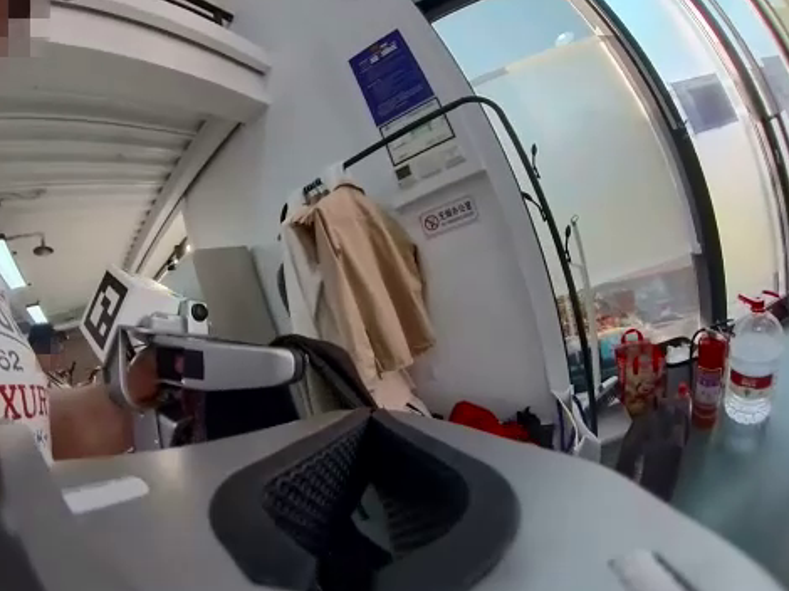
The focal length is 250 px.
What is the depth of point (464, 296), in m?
1.102
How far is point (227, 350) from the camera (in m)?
0.151
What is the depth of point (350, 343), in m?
0.776
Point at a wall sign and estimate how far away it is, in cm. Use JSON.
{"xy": [455, 214], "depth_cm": 105.8}
